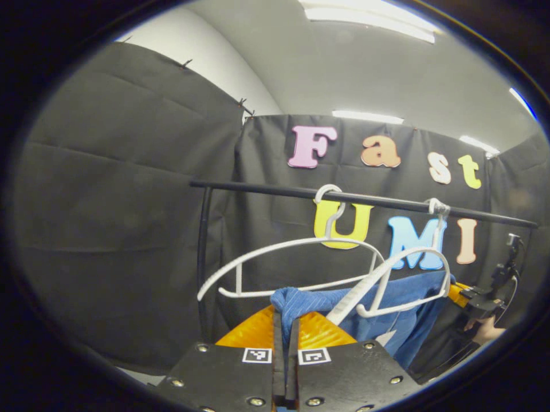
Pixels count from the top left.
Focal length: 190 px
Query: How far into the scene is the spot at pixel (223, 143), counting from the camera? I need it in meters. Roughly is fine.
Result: 1.05
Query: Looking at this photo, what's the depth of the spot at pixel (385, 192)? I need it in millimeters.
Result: 876
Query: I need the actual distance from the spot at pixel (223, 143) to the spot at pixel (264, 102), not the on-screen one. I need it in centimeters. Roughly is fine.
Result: 152
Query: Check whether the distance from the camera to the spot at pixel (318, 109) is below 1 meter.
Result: no
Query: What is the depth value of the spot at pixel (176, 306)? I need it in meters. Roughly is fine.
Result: 0.69
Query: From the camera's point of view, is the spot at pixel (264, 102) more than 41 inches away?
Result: yes
